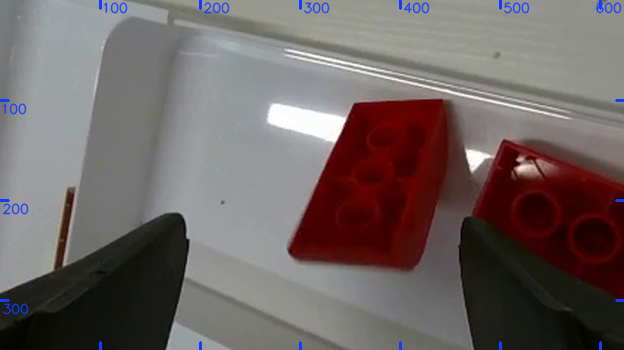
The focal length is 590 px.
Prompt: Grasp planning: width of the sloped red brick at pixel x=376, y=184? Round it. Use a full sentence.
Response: The width of the sloped red brick at pixel x=376, y=184 is 4 centimetres.

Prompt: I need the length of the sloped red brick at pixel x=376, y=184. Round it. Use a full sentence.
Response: Taking its longest dimension, the sloped red brick at pixel x=376, y=184 measures about 5 centimetres.

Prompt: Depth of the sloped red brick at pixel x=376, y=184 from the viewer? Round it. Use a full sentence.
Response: Looking through the camera, the sloped red brick at pixel x=376, y=184 is about 18 centimetres away.

